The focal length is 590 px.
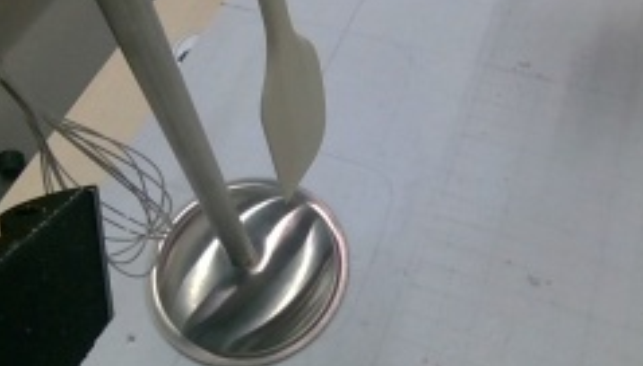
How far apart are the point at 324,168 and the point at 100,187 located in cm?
18.2

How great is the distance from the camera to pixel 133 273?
433mm

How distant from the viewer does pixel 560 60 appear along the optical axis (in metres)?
0.504

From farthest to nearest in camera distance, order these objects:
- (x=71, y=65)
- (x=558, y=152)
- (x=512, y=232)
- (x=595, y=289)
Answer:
(x=71, y=65) > (x=558, y=152) > (x=512, y=232) > (x=595, y=289)

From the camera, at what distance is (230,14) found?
0.567 metres

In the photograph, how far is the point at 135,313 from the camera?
0.418 meters

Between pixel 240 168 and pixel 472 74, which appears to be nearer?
pixel 240 168

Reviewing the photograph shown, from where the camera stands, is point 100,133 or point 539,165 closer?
point 539,165

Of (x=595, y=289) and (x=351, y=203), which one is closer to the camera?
(x=595, y=289)

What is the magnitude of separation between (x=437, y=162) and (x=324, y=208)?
97 mm

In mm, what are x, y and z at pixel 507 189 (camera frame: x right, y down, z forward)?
(141, 5, 443)

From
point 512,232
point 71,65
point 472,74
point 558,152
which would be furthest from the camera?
point 71,65

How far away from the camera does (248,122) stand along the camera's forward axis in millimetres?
497

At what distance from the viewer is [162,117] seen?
265 mm

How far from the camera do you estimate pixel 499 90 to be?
1.618 feet

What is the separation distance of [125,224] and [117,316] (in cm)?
7.4

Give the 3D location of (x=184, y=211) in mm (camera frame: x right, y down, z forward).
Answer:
(-106, 22, 453)

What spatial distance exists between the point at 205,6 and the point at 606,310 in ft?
1.519

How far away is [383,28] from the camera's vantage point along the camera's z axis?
541 mm

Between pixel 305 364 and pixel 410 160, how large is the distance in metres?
0.178

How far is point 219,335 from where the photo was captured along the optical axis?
0.397 m

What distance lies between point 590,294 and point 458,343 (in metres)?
0.098

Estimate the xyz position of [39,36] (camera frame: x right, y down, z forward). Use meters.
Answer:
(-0.723, -0.375, 1.492)
